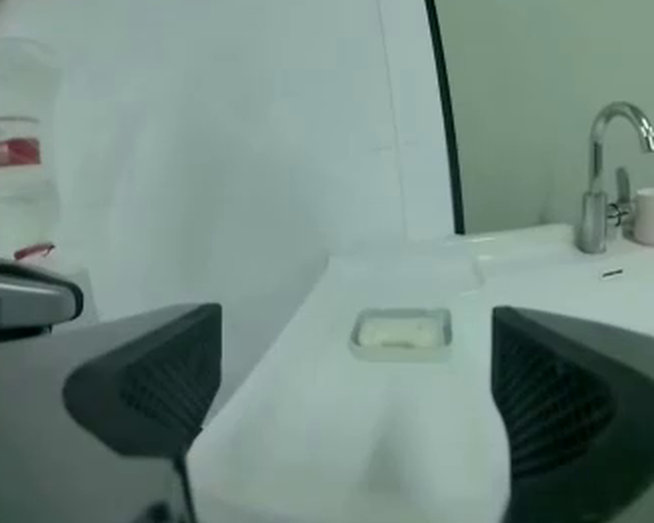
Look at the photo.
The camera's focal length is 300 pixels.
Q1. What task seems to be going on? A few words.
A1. Possibly reaching for the small dish

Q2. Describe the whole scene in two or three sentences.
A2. A gripper with two dark, ridged fingers faces a white washbasin counter. A small clear dish with a pale block in it sits on the counter, and a shiny curved tap stands beside a pale cup on the right. There is a white wall behind, with a blurry clear container with a red label at the left edge.

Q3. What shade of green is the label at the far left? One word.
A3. Red

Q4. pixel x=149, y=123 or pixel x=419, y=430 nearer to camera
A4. Pixel x=419, y=430

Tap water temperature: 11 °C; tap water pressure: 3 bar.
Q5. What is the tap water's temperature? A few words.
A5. 11 °C

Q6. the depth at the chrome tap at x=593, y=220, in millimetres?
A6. 432 millimeters

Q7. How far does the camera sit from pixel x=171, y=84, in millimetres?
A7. 649 millimeters

